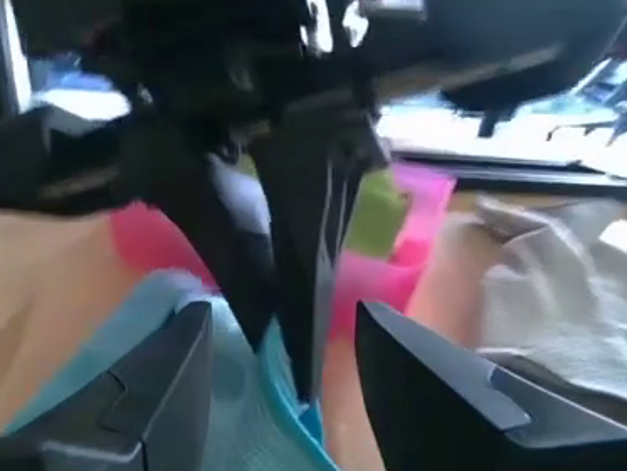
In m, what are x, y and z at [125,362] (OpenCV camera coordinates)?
(-0.027, 0.018, 0.074)

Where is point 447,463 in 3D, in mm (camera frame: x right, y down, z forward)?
(17, 29, 73)

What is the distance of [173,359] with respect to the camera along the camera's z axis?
0.076 metres

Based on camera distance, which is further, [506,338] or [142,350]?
[506,338]

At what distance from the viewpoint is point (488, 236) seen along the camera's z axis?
56.6cm

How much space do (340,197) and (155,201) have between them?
56 mm

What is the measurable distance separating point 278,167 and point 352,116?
0.084 ft

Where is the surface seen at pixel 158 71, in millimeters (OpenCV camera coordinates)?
(-44, -46, 149)

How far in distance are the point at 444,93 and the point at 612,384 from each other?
0.283 m

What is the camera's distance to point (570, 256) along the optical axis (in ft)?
1.583

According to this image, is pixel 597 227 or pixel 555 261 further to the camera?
pixel 597 227

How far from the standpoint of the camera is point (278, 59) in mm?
158

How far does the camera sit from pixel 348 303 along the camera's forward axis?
38.6 centimetres

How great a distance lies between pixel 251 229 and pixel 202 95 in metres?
0.041

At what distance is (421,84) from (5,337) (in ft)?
1.041

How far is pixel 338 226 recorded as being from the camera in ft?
0.546

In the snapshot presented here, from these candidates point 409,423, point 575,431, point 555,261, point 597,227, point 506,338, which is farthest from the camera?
point 597,227

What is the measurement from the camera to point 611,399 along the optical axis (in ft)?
1.176

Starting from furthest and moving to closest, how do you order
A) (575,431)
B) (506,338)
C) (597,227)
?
(597,227) → (506,338) → (575,431)

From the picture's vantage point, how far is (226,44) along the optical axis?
148mm

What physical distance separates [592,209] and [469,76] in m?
0.471

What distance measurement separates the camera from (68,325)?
36.0 cm

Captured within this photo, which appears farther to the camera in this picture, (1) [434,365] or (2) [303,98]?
(2) [303,98]
